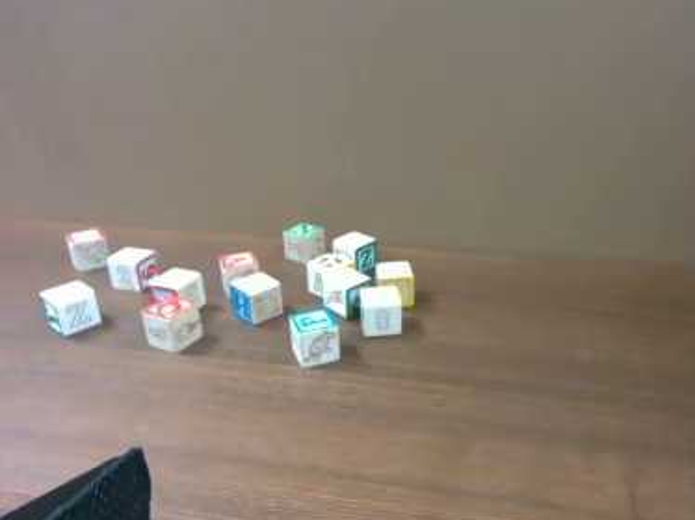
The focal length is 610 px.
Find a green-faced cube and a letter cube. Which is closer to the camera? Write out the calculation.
Green-faced cube: pixel (354, 246), depth ≈ 55.4 cm
Letter cube: pixel (311, 324), depth ≈ 43.4 cm
Comparison: 43.4 < 55.4
Closer to the camera: letter cube
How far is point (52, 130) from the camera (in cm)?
64.4
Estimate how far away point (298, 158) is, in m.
0.627
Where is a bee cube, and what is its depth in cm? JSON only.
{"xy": [88, 240], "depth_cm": 56.4}
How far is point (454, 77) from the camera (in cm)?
57.2
